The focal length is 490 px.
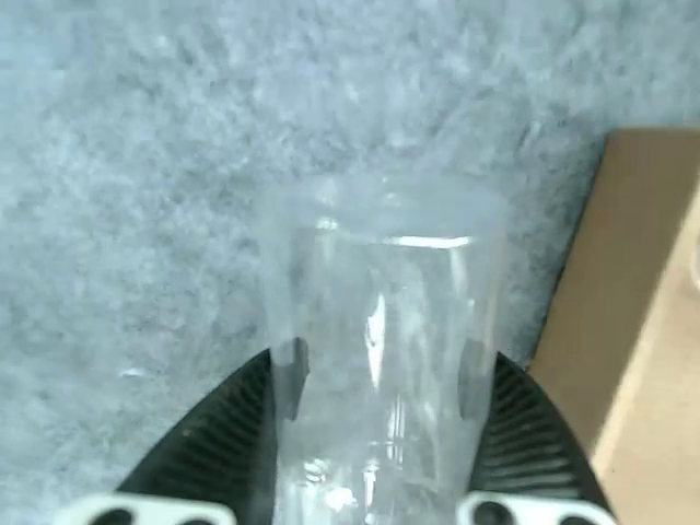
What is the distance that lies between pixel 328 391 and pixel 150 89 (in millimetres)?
89

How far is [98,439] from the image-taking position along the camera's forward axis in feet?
0.486

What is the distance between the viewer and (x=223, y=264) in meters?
0.136

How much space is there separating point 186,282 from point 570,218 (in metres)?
0.111

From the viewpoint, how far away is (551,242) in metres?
0.145

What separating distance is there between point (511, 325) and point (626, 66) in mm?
78

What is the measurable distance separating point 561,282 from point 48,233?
0.467 feet

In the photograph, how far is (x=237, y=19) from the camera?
0.119 meters

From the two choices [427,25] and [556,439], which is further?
[427,25]

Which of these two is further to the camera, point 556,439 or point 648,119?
point 648,119

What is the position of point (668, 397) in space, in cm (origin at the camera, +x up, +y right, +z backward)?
(-4.5, 10.2, -16.4)

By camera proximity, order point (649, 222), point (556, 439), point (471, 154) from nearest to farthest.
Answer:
point (556, 439), point (649, 222), point (471, 154)

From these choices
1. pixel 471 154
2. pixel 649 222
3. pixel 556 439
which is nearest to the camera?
pixel 556 439

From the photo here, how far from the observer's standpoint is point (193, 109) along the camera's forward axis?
124mm

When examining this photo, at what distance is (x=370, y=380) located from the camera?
0.433ft

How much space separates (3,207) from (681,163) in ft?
0.531

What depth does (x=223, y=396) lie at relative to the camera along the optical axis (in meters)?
0.100

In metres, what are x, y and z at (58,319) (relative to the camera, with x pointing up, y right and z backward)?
(-0.016, -0.084, -0.136)

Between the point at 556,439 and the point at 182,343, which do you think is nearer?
the point at 556,439

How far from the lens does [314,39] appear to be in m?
0.122

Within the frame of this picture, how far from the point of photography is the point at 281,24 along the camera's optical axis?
4.73 inches

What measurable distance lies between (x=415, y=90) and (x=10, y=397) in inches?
5.61

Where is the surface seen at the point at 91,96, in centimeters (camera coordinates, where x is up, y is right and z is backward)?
(4.1, -6.6, -12.1)
